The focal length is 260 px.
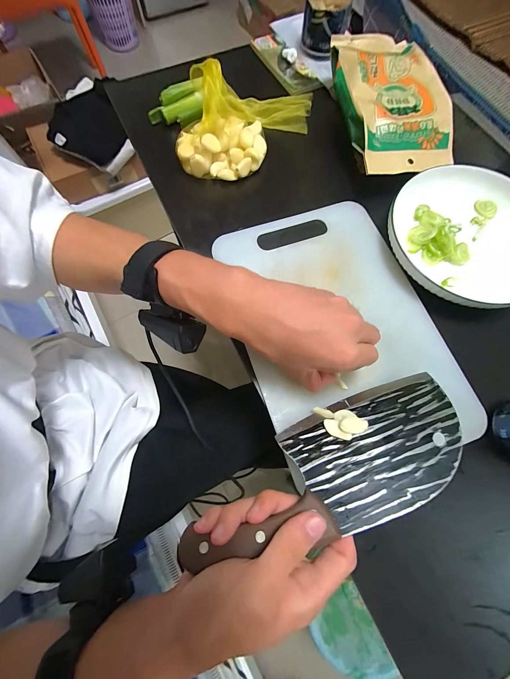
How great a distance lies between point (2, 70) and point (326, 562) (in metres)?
1.759

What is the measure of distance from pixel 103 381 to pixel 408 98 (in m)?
0.565

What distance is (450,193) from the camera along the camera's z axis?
0.322 meters

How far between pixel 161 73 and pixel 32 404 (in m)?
0.524

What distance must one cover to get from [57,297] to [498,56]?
1536 mm

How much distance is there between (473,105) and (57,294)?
1.414m

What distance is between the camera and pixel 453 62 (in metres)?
0.923

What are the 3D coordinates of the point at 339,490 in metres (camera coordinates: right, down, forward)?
(0.064, 0.116, 0.201)

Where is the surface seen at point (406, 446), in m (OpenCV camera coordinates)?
(0.122, 0.086, 0.213)

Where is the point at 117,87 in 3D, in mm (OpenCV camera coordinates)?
(-223, -410, 428)

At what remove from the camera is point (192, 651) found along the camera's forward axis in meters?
0.148

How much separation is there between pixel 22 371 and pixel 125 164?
83.9 cm

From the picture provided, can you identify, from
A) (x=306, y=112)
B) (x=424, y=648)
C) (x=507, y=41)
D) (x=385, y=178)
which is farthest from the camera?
(x=507, y=41)

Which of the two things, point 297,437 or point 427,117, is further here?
point 427,117

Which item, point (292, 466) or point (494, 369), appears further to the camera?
point (494, 369)

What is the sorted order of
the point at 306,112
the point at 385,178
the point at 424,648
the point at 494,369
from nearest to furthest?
the point at 424,648
the point at 494,369
the point at 385,178
the point at 306,112

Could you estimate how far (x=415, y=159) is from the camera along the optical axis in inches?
12.72

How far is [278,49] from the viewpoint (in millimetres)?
422

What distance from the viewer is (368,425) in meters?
0.227

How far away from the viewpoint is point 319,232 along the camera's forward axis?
0.323 meters

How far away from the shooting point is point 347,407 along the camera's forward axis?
0.244m

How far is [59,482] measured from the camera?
1.136 feet

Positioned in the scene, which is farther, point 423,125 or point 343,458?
point 423,125
